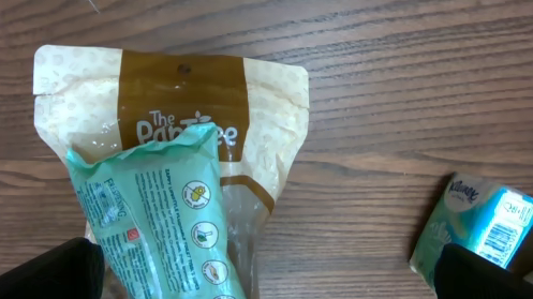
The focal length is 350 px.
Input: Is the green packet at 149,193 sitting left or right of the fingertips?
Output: Left.
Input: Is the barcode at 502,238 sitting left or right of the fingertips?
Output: Right.
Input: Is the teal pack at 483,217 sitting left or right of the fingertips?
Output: Right.
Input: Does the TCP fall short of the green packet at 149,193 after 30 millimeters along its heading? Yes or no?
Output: yes
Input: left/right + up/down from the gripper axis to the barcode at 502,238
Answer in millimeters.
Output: To line the gripper up with the barcode at 502,238 in its own frame, it should move 131 millimeters to the right and 62 millimeters down.
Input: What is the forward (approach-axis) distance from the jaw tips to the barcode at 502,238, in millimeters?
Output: It's 76 millimeters.
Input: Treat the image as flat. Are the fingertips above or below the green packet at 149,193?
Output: In the image, the fingertips are below the green packet at 149,193.
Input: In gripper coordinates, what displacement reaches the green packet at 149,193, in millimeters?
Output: You'd move 52 millimeters to the left, 21 millimeters down and 60 millimeters forward.
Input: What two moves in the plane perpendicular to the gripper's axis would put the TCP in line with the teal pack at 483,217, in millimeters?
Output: To center the teal pack at 483,217 on the tool axis, the gripper moves 122 millimeters to the right and 54 millimeters down.
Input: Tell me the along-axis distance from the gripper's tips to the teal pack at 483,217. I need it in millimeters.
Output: That'd be 84 millimeters.
